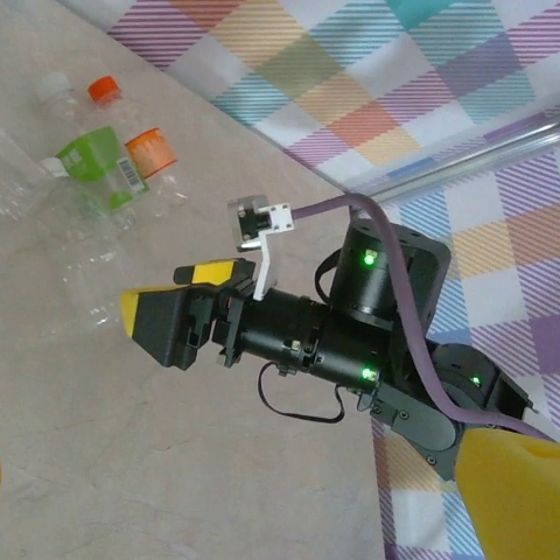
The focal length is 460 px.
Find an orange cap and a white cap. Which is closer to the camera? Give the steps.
Orange cap: at (104, 86), depth ≈ 46.7 cm
White cap: at (51, 84), depth ≈ 42.1 cm
Compare the depths: 42.1 < 46.7
Answer: white cap
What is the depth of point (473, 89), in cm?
66.4
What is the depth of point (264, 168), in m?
0.72
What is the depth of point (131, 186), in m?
0.44
